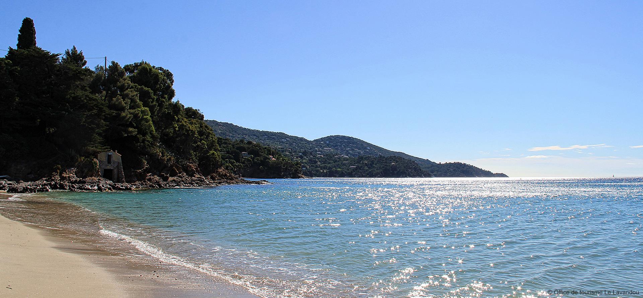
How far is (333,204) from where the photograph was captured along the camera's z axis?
32750 mm

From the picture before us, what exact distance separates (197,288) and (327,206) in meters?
23.8

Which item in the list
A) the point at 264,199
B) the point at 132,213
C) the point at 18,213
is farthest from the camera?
the point at 264,199

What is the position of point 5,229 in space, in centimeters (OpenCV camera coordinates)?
(-983, 250, 1209)

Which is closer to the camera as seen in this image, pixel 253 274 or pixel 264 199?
pixel 253 274

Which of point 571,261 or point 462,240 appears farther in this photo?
point 462,240

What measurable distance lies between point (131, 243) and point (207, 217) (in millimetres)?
8885

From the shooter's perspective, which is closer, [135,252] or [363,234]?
[135,252]

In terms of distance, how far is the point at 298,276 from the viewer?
8812 millimetres

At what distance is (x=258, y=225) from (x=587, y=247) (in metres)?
12.9

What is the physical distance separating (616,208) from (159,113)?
62.8 metres

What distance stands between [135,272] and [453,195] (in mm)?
49827

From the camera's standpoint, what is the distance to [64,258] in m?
8.70

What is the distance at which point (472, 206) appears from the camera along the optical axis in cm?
3222

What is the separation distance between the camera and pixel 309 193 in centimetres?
5441

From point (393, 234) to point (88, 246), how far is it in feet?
34.8

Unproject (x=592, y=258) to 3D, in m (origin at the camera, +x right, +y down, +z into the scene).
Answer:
(7.97, 3.24, 11.42)

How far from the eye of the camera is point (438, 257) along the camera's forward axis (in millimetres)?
11109

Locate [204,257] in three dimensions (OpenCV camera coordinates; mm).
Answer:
(-3196, 2958, 10602)

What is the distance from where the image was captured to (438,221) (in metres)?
20.5

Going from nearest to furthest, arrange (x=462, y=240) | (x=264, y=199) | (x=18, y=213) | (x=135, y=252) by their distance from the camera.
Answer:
(x=135, y=252), (x=462, y=240), (x=18, y=213), (x=264, y=199)

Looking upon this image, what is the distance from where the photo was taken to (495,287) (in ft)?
27.1

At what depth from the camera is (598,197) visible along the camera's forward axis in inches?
1907
